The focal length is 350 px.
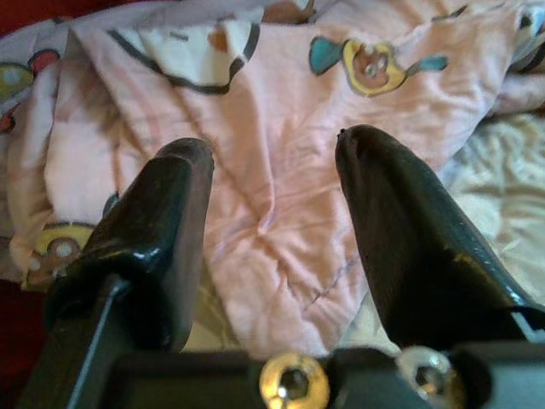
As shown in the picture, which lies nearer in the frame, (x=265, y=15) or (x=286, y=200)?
(x=286, y=200)

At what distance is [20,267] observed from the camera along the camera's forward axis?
25.4cm

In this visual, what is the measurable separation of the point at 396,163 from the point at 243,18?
367mm

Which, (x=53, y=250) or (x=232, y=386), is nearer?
(x=232, y=386)

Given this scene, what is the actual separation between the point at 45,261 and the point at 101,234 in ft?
0.75

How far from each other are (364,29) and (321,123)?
8.28 inches

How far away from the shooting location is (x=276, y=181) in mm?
282

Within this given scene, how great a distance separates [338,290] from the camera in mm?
234

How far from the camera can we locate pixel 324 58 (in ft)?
1.15

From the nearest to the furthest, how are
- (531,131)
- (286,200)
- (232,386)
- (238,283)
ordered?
(232,386), (238,283), (286,200), (531,131)

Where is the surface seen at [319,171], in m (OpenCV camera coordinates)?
(0.042, -0.024, 0.283)

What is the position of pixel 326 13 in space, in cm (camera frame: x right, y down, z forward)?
(7.8, -25.7, 46.1)

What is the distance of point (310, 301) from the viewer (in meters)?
0.23

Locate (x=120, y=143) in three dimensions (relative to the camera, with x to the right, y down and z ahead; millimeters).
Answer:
(-122, -47, 280)

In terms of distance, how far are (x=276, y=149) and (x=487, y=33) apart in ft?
0.79

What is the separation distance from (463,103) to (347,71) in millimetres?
113

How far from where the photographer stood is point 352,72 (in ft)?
1.12

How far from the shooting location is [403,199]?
6.4 centimetres

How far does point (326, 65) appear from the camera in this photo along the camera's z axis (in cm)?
34.6

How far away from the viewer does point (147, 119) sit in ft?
0.93

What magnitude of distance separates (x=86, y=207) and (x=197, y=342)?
0.13 m

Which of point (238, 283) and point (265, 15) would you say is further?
point (265, 15)

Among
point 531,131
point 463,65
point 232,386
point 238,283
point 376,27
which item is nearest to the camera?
point 232,386
